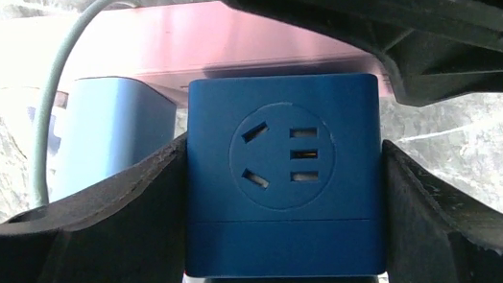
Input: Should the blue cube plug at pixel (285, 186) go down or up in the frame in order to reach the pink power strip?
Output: up
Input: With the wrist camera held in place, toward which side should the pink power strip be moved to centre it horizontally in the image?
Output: right
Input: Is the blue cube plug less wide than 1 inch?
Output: no
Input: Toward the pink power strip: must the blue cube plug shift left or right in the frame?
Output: left
